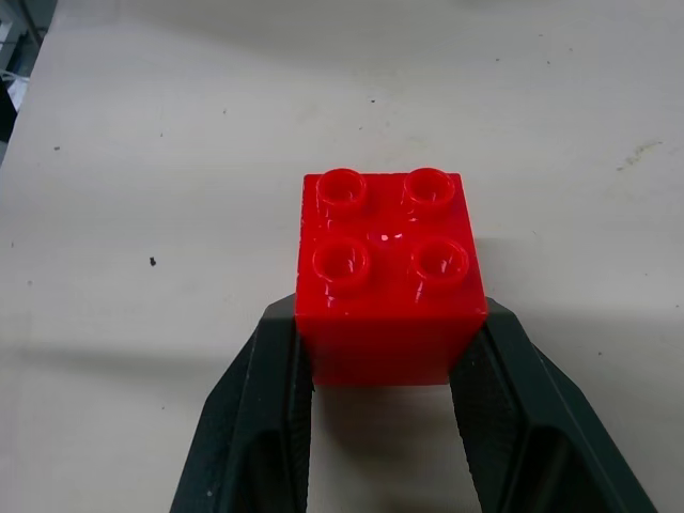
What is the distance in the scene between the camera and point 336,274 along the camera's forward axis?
0.236ft

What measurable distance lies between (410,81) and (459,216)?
8.4 cm

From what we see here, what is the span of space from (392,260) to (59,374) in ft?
0.295

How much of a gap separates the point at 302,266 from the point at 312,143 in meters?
0.071

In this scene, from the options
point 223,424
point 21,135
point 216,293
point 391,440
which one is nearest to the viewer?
point 223,424

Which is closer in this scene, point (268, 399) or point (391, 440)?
point (268, 399)

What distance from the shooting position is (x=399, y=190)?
0.083 metres

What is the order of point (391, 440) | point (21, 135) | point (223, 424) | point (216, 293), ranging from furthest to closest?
point (21, 135), point (216, 293), point (391, 440), point (223, 424)

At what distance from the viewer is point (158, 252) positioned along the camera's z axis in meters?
0.119

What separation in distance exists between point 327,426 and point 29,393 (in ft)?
0.246

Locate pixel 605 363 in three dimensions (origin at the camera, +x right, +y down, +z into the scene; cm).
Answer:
(6.2, 2.5, 9.6)

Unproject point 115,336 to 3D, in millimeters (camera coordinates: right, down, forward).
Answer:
(-57, 21, 108)

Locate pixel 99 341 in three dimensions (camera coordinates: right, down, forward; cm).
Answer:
(-6.1, 2.2, 10.8)

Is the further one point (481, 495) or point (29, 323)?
point (29, 323)

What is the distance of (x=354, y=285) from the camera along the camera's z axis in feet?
0.226

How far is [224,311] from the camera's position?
4.27 inches

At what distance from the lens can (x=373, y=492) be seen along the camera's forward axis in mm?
83

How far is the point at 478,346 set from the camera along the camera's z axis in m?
0.071

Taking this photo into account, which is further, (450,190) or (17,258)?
(17,258)

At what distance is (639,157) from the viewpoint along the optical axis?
0.125 m

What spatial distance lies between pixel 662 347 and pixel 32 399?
0.152m

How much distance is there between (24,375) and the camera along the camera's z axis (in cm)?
10.5

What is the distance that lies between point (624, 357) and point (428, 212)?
63 millimetres
